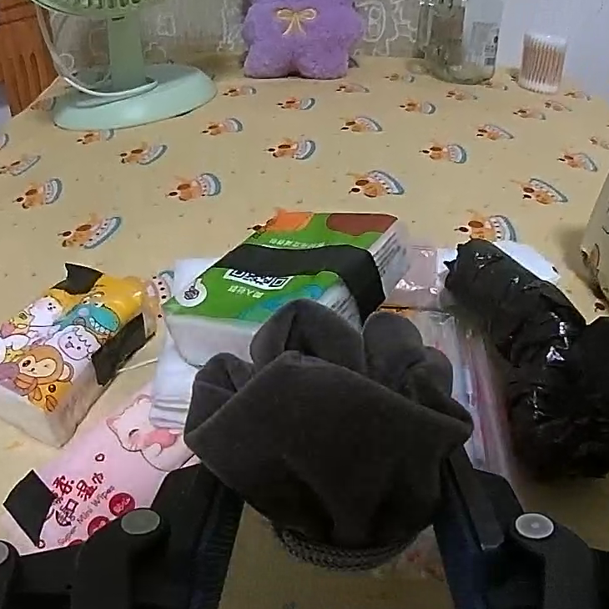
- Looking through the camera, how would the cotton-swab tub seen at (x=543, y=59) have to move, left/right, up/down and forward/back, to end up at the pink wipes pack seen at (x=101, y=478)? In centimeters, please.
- Left: 33.6 centimeters; down: 34.9 centimeters; back: 40.2 centimeters
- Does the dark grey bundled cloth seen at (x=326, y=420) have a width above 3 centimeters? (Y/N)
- Y
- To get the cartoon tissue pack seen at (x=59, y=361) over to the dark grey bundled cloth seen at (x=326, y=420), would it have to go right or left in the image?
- Right
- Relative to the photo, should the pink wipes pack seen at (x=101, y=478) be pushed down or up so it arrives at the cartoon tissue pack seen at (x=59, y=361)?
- Up
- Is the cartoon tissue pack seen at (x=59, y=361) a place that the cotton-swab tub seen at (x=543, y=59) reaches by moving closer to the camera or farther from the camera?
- Closer
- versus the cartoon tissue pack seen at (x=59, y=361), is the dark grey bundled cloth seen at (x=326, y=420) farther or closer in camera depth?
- Closer
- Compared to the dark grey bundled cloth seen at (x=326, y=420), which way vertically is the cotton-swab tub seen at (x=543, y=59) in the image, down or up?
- Up
